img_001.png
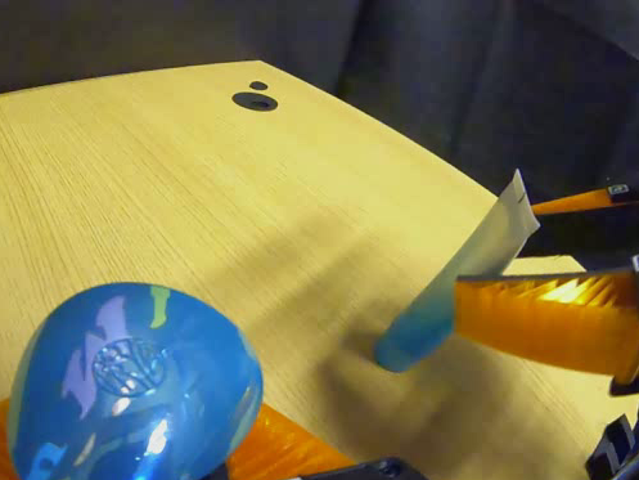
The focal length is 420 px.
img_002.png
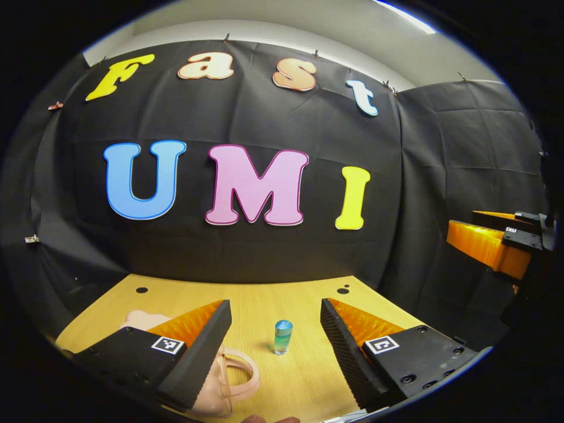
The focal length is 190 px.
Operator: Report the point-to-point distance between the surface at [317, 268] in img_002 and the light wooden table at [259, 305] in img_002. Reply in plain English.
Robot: The surface at [317, 268] in img_002 and the light wooden table at [259, 305] in img_002 are 0.337 meters apart.
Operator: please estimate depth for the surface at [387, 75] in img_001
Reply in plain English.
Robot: The surface at [387, 75] in img_001 sits 0.785 meters from the camera.
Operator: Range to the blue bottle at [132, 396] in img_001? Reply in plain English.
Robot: The estimated depth of the blue bottle at [132, 396] in img_001 from the camera is 0.073 meters.
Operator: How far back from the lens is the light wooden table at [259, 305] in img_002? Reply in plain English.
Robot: From the lens, the light wooden table at [259, 305] in img_002 is about 0.623 meters away.
